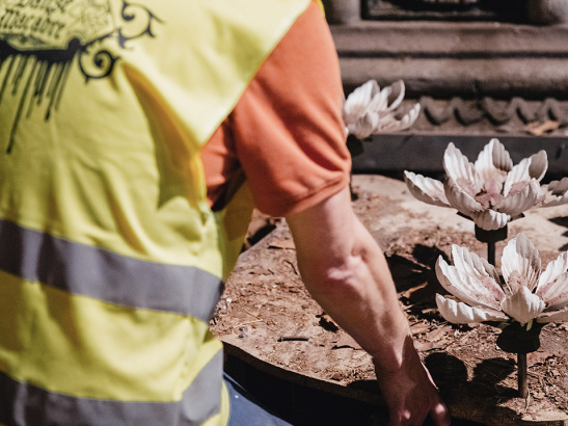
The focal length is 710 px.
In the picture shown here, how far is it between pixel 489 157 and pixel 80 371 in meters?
1.26

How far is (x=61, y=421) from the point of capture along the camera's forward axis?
1025 millimetres

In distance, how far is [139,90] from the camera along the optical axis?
3.20ft

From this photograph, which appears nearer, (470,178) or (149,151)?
(149,151)

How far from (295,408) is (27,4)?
3.79 feet

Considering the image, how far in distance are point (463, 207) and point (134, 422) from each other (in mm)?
1002

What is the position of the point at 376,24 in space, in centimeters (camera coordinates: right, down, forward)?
(44, -89, 336)

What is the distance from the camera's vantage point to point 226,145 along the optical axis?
1041mm

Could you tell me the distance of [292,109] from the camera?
3.26 feet

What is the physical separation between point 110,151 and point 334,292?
1.43 feet

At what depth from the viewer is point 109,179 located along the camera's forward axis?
3.18 feet

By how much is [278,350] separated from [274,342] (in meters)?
0.04

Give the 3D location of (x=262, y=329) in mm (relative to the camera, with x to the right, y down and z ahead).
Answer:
(-54, 295, 1811)

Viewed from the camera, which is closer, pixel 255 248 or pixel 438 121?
pixel 255 248

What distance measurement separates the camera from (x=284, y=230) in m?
2.39

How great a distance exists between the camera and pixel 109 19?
100 centimetres

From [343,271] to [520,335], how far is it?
453 millimetres

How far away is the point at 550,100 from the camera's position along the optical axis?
3119mm

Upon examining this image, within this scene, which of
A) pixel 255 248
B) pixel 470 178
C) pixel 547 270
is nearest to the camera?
pixel 547 270

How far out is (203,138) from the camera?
947 mm

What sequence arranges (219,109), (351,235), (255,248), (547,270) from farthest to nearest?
(255,248) > (547,270) > (351,235) > (219,109)

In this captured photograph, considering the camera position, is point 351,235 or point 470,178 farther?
point 470,178

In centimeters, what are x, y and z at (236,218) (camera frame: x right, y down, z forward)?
(-8, 1, 114)
